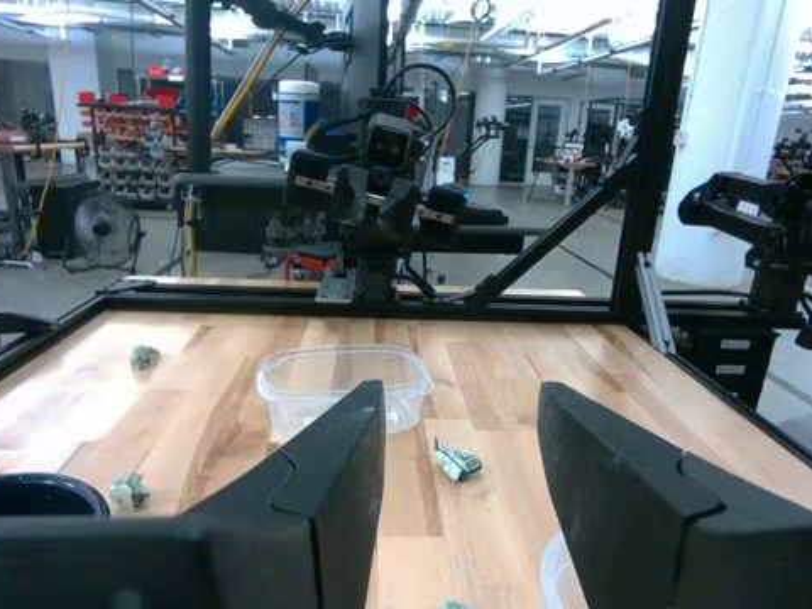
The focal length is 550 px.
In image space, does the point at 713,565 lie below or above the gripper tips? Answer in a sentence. In the photo, the point at 713,565 is below the gripper tips.
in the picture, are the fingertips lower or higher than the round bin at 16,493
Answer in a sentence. The fingertips are higher in the picture.
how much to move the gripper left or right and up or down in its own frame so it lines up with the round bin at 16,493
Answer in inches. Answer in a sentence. To line the gripper up with the round bin at 16,493 in its own frame, it should move 8.2 in to the left and 4.8 in down.
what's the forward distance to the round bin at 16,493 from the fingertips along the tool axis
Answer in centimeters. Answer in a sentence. The forward distance from the fingertips along the tool axis to the round bin at 16,493 is 12.5 cm.
